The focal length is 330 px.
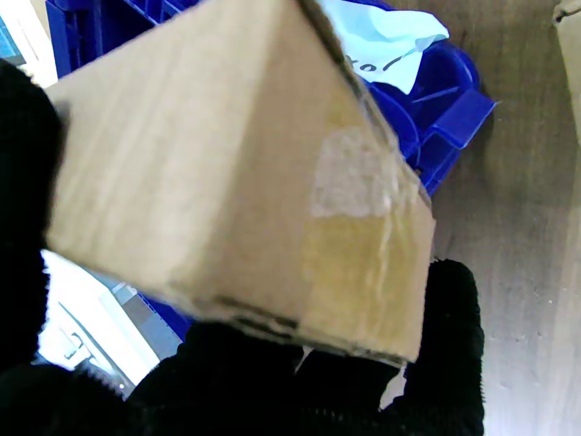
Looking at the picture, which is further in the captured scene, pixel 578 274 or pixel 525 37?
pixel 578 274

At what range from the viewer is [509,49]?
0.190m

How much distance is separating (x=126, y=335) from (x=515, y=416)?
1.258 feet

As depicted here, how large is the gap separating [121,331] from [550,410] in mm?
399

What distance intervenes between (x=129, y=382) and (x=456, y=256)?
1.162ft

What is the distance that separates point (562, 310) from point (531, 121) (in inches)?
5.32

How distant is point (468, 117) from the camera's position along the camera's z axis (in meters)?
0.175

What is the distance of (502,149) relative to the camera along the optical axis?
8.58 inches

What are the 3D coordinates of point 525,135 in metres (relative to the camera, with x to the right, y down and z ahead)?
(0.133, -0.047, 0.208)

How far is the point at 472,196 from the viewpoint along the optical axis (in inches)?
9.51

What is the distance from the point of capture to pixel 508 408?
317mm

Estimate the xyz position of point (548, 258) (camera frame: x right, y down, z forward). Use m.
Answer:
(0.166, 0.026, 0.236)

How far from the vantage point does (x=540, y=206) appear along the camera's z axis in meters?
0.223

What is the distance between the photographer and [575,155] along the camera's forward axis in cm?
20.0

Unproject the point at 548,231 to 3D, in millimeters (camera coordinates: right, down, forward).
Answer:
(159, 9, 228)

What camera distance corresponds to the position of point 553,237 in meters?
0.228

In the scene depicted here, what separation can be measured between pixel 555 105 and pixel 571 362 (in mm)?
189

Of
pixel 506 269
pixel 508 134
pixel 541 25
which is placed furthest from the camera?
pixel 506 269

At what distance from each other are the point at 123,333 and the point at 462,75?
371 mm

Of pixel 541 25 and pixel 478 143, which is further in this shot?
pixel 478 143

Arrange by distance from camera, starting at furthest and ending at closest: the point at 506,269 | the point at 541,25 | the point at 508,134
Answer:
the point at 506,269 > the point at 508,134 > the point at 541,25

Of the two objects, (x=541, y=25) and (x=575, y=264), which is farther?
(x=575, y=264)

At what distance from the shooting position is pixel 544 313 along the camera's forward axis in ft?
0.838
